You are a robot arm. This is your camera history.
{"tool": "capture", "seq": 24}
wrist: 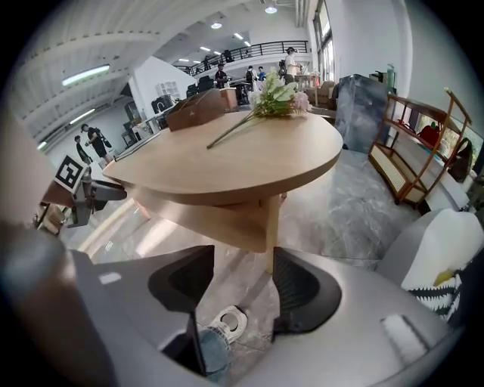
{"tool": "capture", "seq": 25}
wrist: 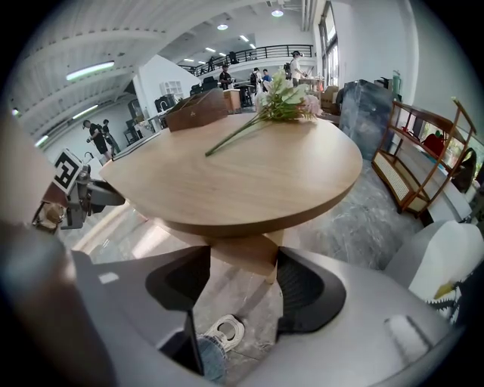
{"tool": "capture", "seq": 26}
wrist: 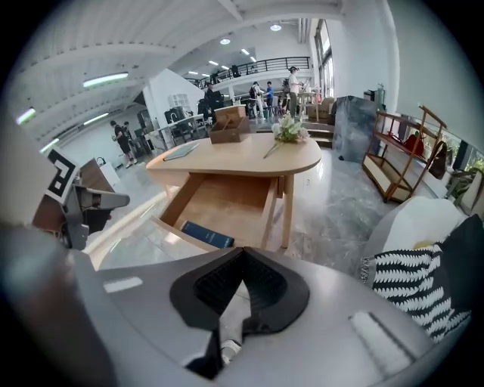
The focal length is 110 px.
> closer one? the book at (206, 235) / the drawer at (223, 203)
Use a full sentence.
Measured from the camera, the closer of the book at (206, 235) and the drawer at (223, 203) is the book.
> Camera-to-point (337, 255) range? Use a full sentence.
The image puts point (337, 255) at a depth of 43.1 cm.
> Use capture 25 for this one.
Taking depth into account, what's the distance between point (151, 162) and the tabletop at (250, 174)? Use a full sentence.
The straight-line distance between point (151, 162) and the tabletop at (250, 174) is 14.8 cm.
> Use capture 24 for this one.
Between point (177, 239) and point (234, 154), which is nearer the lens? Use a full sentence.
Comparing point (234, 154) with point (177, 239), the nearer to the camera is point (234, 154).
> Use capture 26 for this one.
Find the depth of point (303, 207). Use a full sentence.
The depth of point (303, 207) is 72.1 cm.
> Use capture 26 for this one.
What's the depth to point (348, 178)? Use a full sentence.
The z-distance from the camera to point (348, 178) is 87.0 cm.
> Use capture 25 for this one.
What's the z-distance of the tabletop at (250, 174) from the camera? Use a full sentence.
The distance from the camera to the tabletop at (250, 174) is 8.9 cm.
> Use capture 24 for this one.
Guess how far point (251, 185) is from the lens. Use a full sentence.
Point (251, 185) sits 8.0 cm from the camera.
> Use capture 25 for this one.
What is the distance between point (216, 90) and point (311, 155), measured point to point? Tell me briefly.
Straight-line distance, point (216, 90) to point (311, 155): 41.5 cm.
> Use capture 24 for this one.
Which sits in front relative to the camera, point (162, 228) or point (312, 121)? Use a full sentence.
Between point (162, 228) and point (312, 121), the one more in the foreground is point (312, 121).
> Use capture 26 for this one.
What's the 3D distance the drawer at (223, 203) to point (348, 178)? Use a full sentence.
The real-world distance between the drawer at (223, 203) and point (348, 178) is approximately 119.8 cm.
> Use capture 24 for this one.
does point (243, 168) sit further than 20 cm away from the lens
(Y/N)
N
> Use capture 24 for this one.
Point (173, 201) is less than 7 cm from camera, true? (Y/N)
N
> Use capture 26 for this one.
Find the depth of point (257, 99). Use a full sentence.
The distance between the camera and point (257, 99) comes out to 359.4 cm.
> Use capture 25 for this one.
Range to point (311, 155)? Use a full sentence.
The camera sees point (311, 155) at a depth of 11.4 cm.
